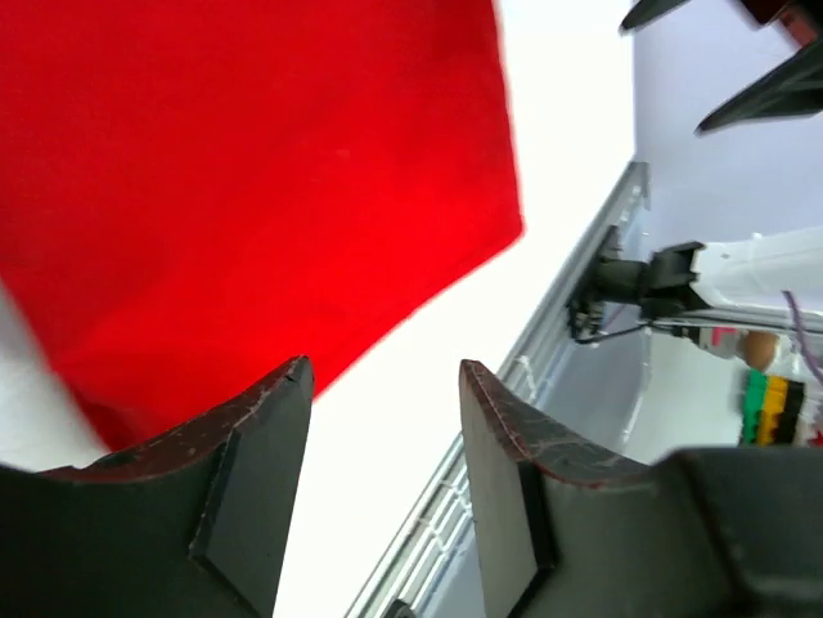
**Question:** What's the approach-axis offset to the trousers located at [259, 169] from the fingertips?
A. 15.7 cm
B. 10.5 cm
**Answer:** B

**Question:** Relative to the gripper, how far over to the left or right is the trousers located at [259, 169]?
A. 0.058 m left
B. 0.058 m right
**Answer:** A

